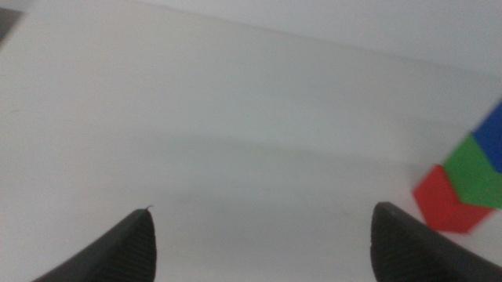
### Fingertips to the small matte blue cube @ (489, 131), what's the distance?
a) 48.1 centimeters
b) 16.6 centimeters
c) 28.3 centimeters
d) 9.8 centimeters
c

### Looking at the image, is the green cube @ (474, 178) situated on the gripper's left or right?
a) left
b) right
b

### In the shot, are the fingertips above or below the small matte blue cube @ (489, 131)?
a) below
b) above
a

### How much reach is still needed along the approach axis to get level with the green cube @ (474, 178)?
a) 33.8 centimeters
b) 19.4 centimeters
b

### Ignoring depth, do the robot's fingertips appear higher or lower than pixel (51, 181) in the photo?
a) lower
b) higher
a

